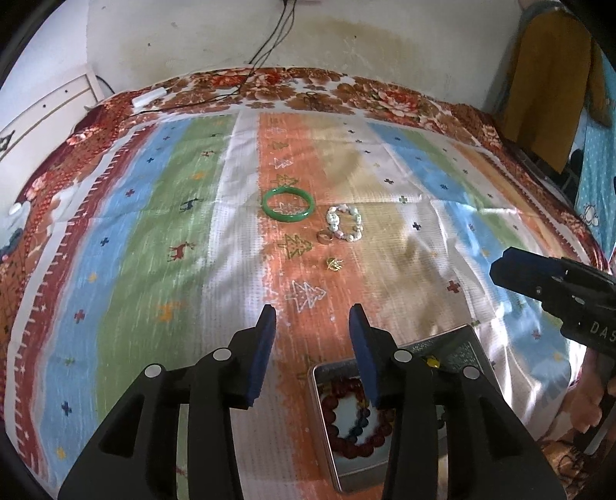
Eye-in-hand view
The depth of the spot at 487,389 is 5.2 centimeters.
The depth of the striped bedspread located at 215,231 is 28.0 centimeters.
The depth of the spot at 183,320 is 19.8 centimeters.
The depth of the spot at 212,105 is 58.8 centimeters.
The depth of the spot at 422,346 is 15.7 centimeters.
